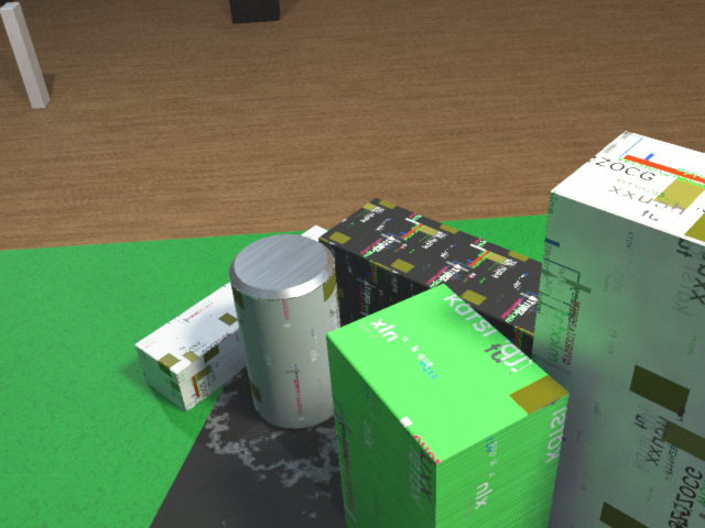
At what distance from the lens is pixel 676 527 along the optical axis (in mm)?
341

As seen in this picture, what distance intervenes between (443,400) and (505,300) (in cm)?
18.5

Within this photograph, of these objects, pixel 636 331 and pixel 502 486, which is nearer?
pixel 636 331

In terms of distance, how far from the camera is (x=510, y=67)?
2580 millimetres

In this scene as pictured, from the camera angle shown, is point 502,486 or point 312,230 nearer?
point 502,486

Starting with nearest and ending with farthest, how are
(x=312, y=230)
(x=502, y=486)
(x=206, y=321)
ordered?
(x=502, y=486) → (x=206, y=321) → (x=312, y=230)

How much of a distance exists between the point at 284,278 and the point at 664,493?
0.234 metres

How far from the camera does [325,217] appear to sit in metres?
1.896

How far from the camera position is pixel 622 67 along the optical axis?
2.526m

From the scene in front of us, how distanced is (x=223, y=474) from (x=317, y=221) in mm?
1412

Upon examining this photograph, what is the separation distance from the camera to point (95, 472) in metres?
0.499

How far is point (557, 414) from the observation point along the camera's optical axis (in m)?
0.328

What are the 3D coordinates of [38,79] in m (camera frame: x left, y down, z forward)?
(1.034, -0.606, 2.484)

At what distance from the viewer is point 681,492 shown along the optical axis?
328 millimetres

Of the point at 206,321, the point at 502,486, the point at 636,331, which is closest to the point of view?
the point at 636,331

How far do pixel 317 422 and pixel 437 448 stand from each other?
0.726 feet

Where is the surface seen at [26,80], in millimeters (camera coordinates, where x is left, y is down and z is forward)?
(1063, -599, 2469)

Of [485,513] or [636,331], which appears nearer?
[636,331]

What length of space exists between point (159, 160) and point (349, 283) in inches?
68.70

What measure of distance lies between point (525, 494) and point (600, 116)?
2086mm

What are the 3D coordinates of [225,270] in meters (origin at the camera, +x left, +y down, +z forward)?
(0.113, 0.005, 0.671)

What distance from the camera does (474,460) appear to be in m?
0.311

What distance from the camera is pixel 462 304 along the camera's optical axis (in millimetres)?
374
